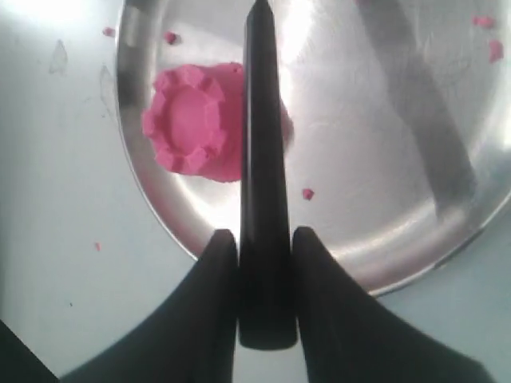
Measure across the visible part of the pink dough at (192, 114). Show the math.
Actual size ≈ 6.2 cm
Endpoints: (192, 65), (192, 175)
Apparent size = 175 − 65 = 110 px
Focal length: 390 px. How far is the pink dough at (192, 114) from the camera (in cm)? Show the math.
Depth = focal length × actual size / apparent size = 390 × 6.2 / 110 = 22.0 cm
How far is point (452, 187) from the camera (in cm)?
18.6
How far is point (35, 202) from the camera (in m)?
0.401
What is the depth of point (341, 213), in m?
0.215
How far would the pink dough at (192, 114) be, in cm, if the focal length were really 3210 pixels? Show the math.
Depth = focal length × actual size / apparent size = 3210 × 6.2 / 110 = 180.9 cm
